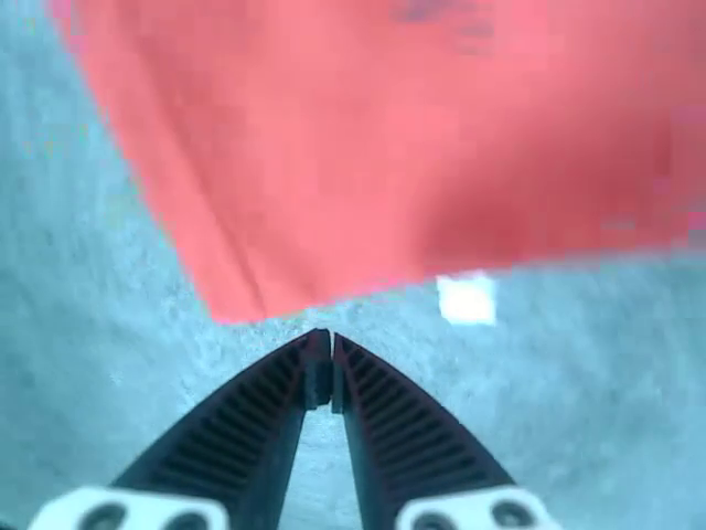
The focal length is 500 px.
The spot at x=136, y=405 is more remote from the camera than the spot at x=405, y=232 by 5 centimetres.
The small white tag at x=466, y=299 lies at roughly 19 centimetres from the camera.
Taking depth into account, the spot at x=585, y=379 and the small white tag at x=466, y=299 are 6 centimetres apart.
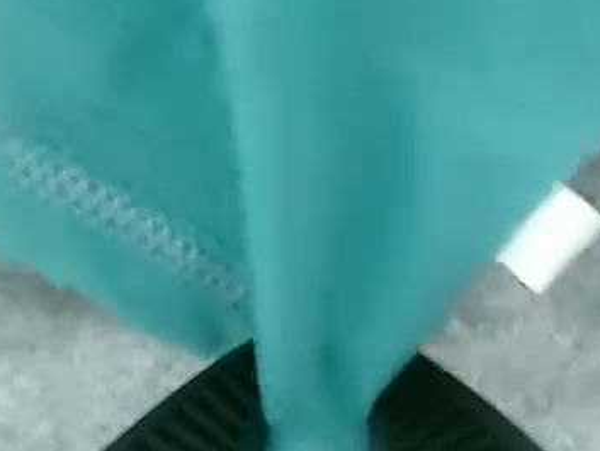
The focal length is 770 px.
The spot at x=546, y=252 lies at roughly 12 centimetres from the camera.
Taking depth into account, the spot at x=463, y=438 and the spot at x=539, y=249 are 3 centimetres apart.
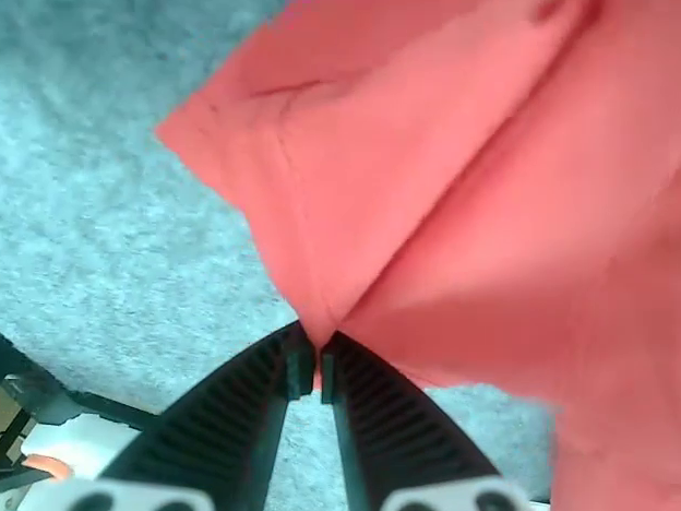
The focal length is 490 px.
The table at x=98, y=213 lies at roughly 14 centimetres from the camera.
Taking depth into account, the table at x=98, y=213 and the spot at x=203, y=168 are 4 centimetres apart.
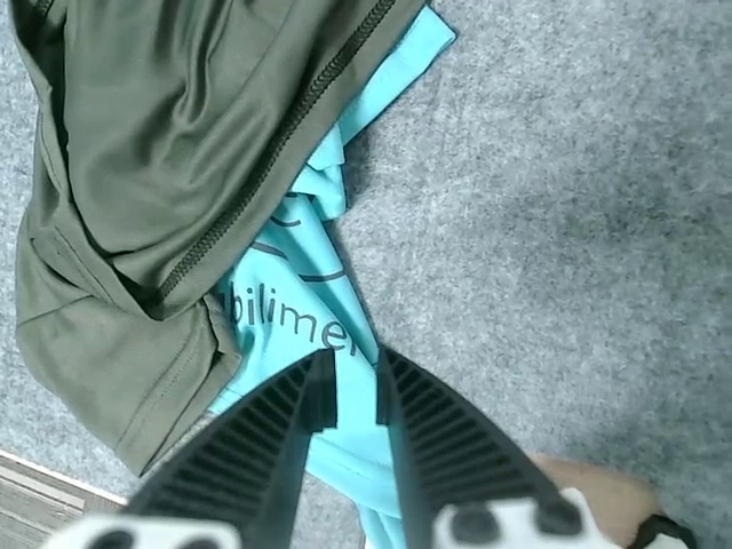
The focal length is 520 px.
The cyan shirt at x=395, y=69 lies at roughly 23 centimetres from the camera.
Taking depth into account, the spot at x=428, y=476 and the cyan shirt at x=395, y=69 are 19 centimetres apart.
